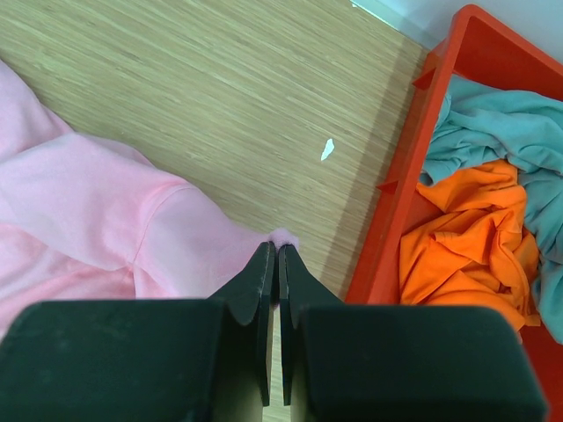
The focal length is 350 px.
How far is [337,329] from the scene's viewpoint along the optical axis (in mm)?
33

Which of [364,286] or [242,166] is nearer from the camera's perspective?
[364,286]

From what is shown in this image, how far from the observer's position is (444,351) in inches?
1.24

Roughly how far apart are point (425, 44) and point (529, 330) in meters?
0.397

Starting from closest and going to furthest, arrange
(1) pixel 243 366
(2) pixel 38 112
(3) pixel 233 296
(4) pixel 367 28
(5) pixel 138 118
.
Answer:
(1) pixel 243 366 → (3) pixel 233 296 → (2) pixel 38 112 → (5) pixel 138 118 → (4) pixel 367 28

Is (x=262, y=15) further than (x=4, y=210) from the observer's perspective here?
Yes

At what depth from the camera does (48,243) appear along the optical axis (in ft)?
0.888

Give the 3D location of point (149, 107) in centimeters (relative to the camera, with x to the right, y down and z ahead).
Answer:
(-13.4, -10.4, 34.5)

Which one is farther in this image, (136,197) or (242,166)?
(242,166)

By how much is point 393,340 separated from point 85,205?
28.7 centimetres

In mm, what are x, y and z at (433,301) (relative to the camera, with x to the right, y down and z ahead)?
(172, 105, 392)

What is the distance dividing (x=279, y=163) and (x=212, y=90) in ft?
0.343

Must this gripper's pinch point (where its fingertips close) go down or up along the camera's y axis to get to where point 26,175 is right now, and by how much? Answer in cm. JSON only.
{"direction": "up", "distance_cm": 4.4}

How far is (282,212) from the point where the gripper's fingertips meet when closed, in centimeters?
22.7

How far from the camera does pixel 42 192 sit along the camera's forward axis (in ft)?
0.848

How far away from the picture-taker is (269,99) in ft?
1.253

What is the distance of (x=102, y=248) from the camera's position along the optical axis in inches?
11.01

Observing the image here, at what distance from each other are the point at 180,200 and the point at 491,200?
1.102 feet

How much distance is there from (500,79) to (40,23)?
0.520 m

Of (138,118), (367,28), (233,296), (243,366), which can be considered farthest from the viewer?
(367,28)

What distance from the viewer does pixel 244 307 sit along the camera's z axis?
79 millimetres

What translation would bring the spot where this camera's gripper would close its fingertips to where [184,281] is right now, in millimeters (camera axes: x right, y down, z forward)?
(-69, 34, 103)

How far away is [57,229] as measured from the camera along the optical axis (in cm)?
26.6

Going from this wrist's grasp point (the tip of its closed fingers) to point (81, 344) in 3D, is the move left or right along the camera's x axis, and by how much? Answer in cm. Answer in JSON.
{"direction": "left", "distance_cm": 1.6}

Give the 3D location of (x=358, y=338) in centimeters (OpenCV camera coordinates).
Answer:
(0.7, 1.2, 3.2)

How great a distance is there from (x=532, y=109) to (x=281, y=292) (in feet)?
1.437

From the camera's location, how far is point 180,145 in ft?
1.150
